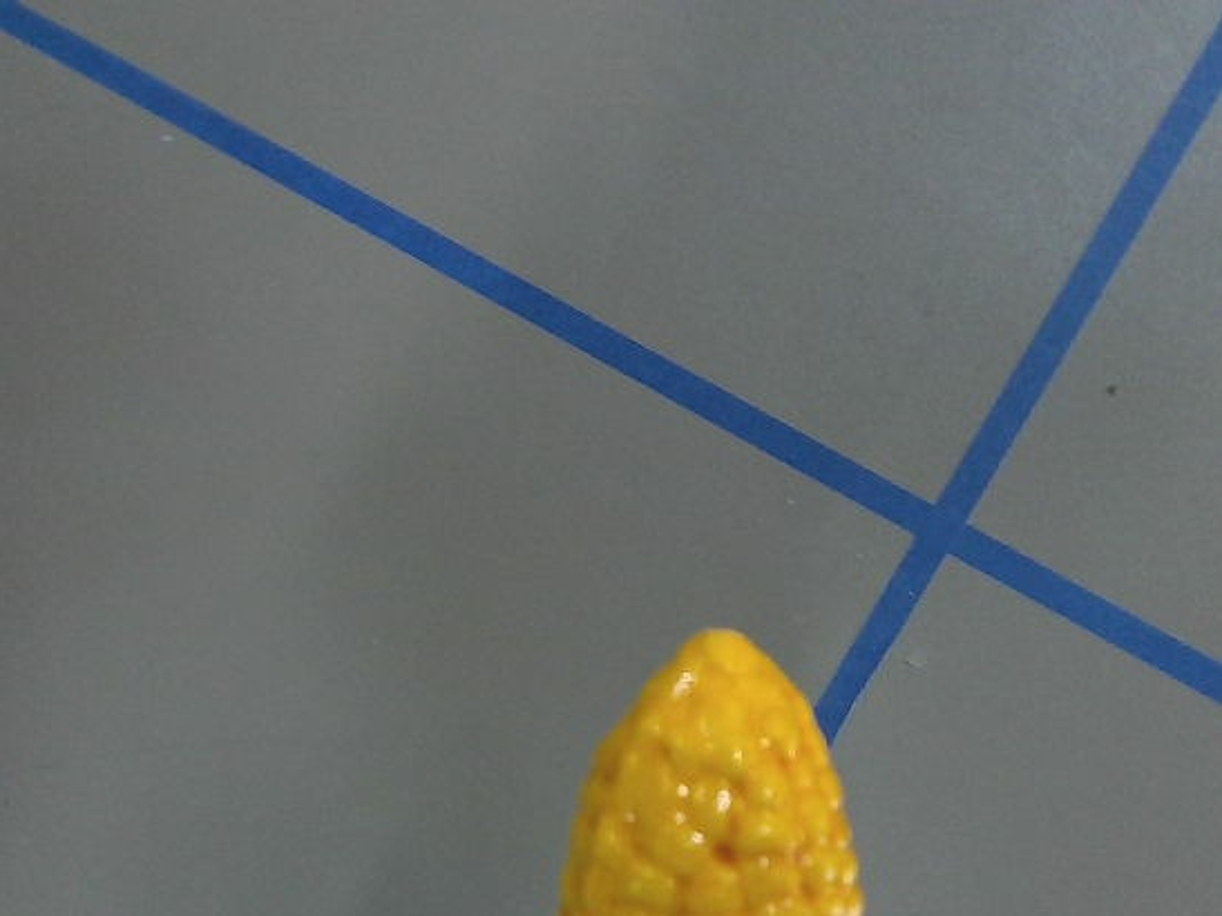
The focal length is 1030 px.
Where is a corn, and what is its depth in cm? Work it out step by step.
Pixel: (711, 899)
Opposite edges: (570, 851), (852, 851)
Size in pixels = 852 - 570 = 282 px
Actual size: about 5.2 cm
Distance from the camera = focal length * actual size / size in pixels = 1030 * 5.2 / 282 = 19.0 cm
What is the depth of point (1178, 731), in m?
0.298
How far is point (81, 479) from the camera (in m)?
0.330
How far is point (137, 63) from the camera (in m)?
0.318
